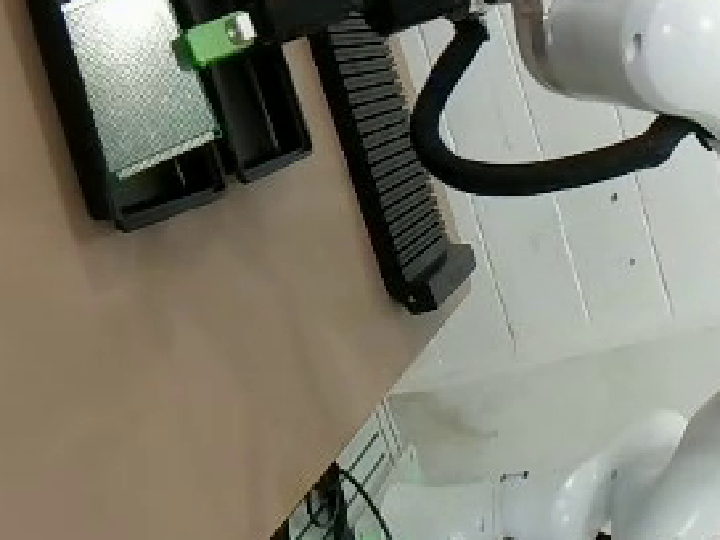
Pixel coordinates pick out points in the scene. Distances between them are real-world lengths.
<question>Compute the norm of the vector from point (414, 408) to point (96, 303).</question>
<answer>roughly 181.5 cm</answer>
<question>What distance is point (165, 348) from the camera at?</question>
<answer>roughly 61.6 cm</answer>
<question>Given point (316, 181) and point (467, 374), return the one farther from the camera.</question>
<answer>point (467, 374)</answer>
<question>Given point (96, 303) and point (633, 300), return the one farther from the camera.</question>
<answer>point (633, 300)</answer>
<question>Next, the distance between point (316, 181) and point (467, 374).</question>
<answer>roughly 148.9 cm</answer>
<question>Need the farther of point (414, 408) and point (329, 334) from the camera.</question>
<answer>point (414, 408)</answer>
